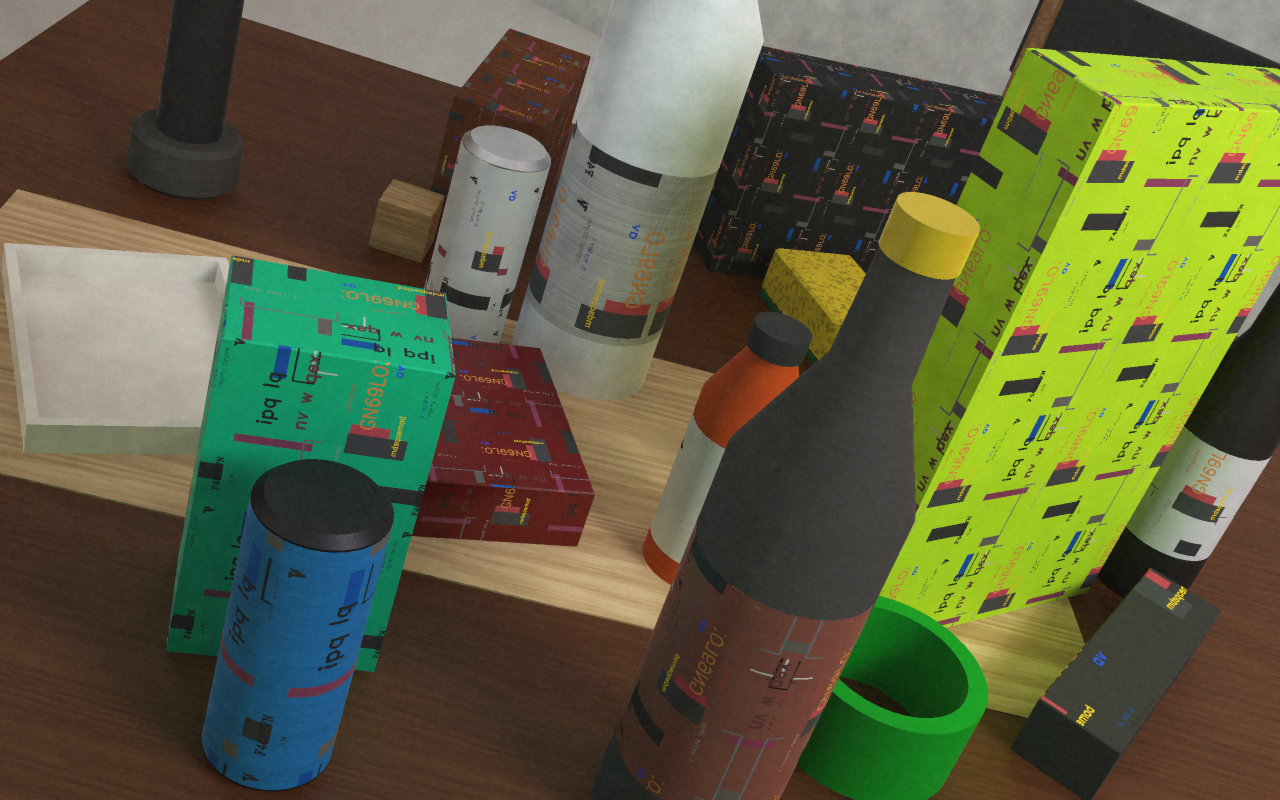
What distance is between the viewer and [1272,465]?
1.147 metres

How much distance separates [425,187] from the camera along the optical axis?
111.8cm

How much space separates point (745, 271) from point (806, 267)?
65mm

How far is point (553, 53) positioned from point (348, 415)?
0.587 metres

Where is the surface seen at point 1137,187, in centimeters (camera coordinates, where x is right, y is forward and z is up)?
(22.4, 68.8, 9.6)

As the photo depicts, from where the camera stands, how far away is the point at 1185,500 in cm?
88.8

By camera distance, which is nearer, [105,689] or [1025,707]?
[105,689]

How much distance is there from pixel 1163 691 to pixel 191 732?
486mm

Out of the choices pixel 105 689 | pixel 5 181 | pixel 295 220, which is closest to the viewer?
pixel 105 689

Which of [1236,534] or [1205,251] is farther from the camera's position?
[1236,534]

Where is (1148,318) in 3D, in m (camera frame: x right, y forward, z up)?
(0.254, 0.763, 0.041)

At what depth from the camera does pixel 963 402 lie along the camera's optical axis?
723 millimetres

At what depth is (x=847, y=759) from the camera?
70.0 centimetres

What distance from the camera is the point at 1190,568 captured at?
913 mm

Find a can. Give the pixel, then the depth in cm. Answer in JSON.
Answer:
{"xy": [487, 228], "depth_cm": 88.4}

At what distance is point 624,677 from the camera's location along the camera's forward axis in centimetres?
73.5

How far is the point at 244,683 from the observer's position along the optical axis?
583 millimetres

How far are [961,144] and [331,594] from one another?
71.9 centimetres
